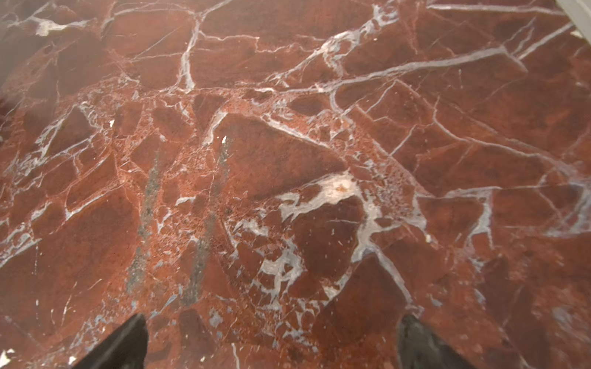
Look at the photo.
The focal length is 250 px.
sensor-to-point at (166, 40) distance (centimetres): 21.5
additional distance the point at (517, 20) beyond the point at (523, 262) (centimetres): 4.9
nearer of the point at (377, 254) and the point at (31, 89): point at (377, 254)
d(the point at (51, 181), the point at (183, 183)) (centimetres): 11.2
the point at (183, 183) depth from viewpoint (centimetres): 17.0
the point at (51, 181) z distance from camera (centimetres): 17.6
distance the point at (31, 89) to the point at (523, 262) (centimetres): 39.1
